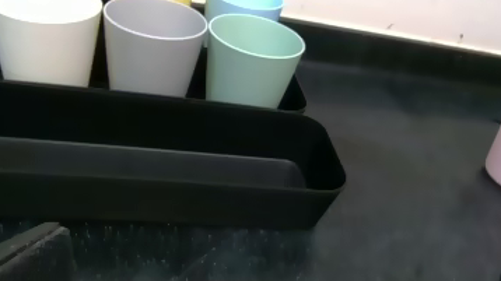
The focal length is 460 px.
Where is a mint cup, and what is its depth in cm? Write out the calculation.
Position in the image: (252, 78)
Opposite edges: (209, 54), (295, 66)
Span in the image = √((295 − 209)² + (66 − 54)²) = 87 px
Real span ≈ 6.5 cm
Depth = focal length × real span ÷ span in the image = 460 × 6.5 ÷ 87 = 34.4 cm
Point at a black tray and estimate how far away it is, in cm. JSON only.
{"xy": [23, 150], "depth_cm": 31.3}
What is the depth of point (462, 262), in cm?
32.6
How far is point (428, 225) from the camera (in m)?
0.350
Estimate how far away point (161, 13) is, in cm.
36.0
